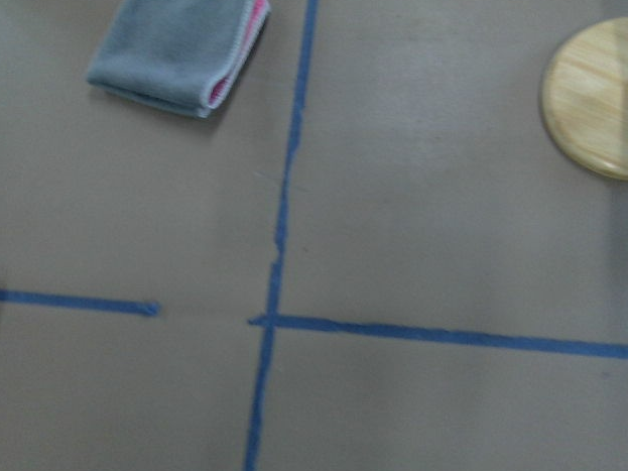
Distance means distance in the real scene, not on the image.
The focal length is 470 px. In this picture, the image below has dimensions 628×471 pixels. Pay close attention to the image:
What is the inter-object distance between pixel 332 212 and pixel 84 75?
10.37 inches

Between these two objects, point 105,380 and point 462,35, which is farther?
point 462,35

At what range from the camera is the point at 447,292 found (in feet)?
1.158

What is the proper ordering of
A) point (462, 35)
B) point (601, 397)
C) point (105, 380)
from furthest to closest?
1. point (462, 35)
2. point (105, 380)
3. point (601, 397)

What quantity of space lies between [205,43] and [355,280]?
9.32 inches

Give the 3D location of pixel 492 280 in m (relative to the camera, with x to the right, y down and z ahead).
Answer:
(0.134, 0.034, 0.351)

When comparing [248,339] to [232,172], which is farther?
[232,172]

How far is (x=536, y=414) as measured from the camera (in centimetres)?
33.0

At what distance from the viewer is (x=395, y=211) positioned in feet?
1.213

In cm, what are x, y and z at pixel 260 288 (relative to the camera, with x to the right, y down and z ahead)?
(-4.2, 4.2, 36.9)

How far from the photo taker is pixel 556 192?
1.176 ft

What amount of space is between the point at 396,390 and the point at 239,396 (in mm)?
118

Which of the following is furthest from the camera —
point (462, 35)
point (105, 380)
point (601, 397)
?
point (462, 35)

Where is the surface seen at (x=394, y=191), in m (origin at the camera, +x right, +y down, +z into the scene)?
(0.065, -0.036, 0.373)

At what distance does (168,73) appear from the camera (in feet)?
1.277

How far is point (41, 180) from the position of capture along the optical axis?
0.409 m

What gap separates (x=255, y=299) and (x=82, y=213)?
17.0 cm

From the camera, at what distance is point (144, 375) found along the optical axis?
0.366 meters

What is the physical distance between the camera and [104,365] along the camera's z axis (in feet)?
1.216

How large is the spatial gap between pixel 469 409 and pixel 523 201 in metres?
0.162

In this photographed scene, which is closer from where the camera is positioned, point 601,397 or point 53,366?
point 601,397

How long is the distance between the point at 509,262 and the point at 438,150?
0.339 ft

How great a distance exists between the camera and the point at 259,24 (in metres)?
0.404
